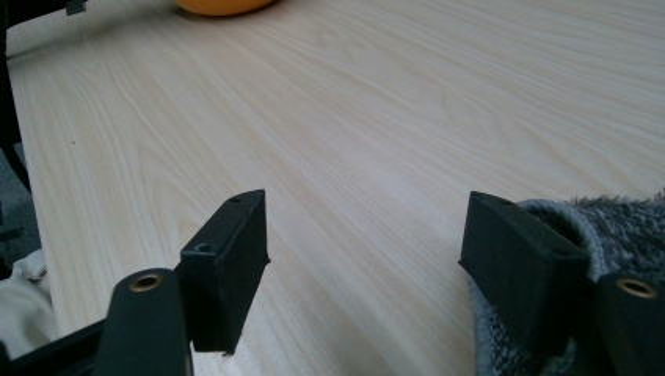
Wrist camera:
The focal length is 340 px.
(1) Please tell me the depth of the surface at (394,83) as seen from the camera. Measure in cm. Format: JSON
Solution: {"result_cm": 24.5}
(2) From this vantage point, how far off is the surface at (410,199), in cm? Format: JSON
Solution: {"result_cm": 17.8}
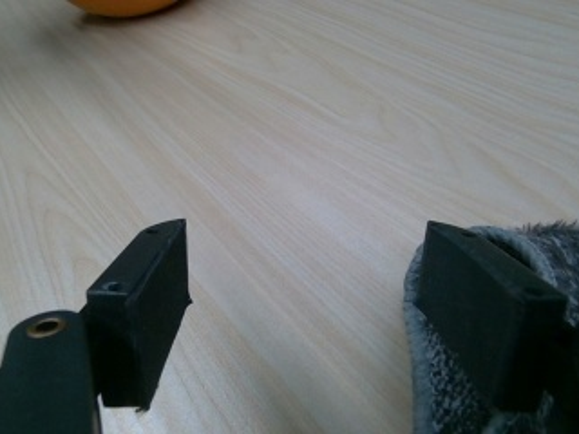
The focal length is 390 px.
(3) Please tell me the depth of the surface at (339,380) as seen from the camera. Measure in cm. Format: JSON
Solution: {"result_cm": 13.7}
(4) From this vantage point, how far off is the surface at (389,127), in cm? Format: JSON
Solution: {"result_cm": 22.1}
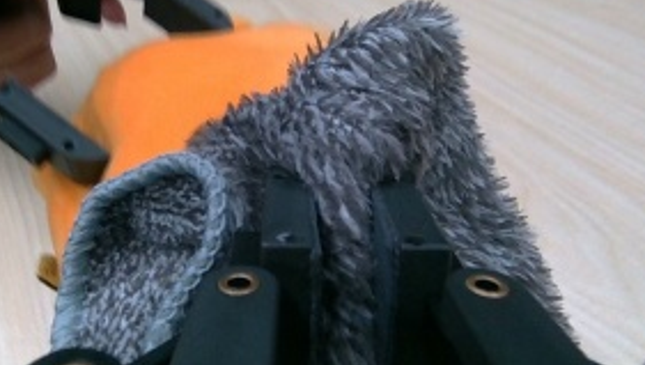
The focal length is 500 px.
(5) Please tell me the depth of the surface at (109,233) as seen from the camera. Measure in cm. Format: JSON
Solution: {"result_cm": 9.8}
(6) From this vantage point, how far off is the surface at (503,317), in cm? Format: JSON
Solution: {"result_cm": 6.4}
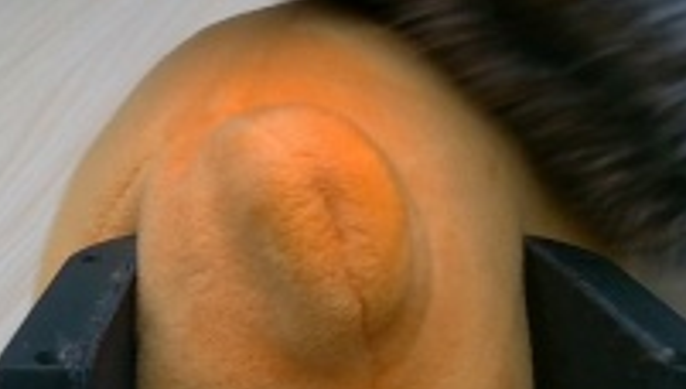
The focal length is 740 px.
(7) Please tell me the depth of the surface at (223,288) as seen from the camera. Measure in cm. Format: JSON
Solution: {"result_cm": 7.6}
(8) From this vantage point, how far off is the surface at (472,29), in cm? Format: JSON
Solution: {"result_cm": 9.5}
